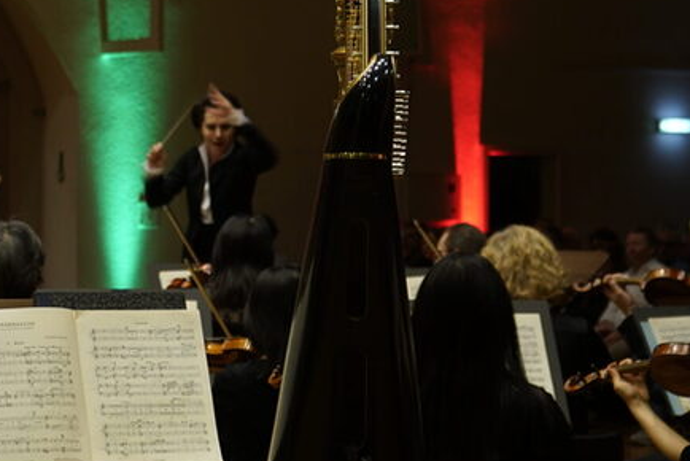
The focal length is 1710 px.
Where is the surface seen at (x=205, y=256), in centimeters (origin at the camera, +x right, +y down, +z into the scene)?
(-63, 12, 777)

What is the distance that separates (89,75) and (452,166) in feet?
9.50

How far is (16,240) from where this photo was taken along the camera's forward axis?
15.5 feet

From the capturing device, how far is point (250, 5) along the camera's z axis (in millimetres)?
10069

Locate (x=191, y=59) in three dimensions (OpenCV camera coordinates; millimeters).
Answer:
(-879, -982, 9760)

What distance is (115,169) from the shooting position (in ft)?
31.0

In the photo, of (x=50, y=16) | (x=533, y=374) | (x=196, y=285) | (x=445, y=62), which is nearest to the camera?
(x=533, y=374)

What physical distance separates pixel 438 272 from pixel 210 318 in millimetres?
1944

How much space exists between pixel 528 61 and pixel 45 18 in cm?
380

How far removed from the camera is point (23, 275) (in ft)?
15.4

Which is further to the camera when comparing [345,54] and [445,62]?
[445,62]

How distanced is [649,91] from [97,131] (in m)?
4.65

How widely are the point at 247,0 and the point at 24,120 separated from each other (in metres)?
1.50

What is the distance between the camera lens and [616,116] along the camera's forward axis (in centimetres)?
1222

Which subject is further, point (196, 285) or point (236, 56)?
point (236, 56)

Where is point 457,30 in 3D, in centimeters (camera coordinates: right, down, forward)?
(73, -131, 1127)

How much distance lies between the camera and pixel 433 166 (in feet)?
36.8

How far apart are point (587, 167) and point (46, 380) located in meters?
9.08

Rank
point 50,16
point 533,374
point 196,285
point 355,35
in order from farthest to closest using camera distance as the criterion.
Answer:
point 50,16, point 196,285, point 533,374, point 355,35

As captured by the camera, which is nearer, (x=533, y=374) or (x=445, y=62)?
(x=533, y=374)

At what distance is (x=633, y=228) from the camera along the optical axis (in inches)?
486

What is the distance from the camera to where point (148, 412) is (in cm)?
341

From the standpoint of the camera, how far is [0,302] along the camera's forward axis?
348 centimetres
